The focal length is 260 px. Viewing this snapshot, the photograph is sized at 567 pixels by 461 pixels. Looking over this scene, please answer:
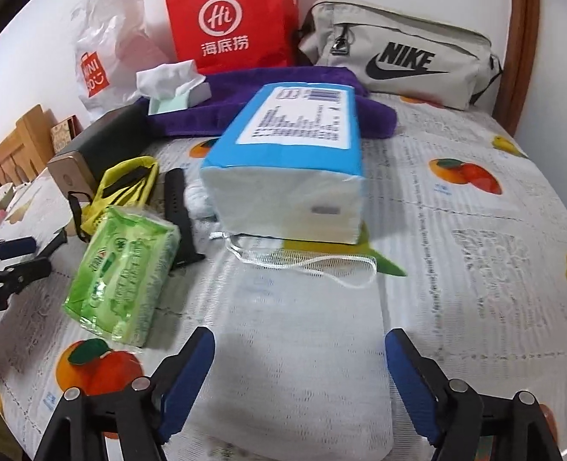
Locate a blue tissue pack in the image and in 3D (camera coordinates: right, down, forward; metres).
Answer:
(294, 151), at (0.006, -0.041, 0.133)

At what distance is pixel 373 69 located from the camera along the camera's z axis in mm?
357

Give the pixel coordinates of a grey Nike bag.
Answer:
(401, 58)

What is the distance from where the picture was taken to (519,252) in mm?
139

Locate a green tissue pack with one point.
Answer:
(124, 270)

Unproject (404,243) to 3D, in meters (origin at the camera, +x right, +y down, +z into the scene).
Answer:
(0.078, 0.007, 0.156)

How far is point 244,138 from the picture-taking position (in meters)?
0.147

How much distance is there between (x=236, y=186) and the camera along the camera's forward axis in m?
0.140

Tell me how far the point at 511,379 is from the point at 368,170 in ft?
0.628

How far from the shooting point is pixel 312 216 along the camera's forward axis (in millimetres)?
147

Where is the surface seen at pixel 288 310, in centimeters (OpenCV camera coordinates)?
(0.2, 4.1, 13.0)

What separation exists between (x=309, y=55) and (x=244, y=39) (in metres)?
0.120

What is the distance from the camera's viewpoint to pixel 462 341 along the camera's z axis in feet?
0.342

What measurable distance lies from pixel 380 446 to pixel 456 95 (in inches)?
19.71

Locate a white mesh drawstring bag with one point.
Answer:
(307, 356)

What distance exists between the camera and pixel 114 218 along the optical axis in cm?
13.5

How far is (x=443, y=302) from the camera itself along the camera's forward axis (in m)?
0.122

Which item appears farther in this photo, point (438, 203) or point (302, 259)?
point (438, 203)

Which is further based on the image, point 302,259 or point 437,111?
point 437,111

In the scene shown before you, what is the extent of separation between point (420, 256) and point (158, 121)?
0.320 m

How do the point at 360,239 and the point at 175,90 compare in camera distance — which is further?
the point at 175,90
